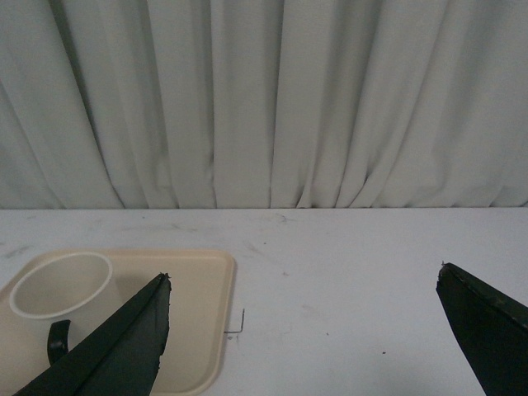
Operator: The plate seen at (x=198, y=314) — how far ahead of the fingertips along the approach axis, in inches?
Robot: 8.3 in
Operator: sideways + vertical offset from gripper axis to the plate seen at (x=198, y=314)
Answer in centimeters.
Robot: Left 9.2 cm and down 26.1 cm
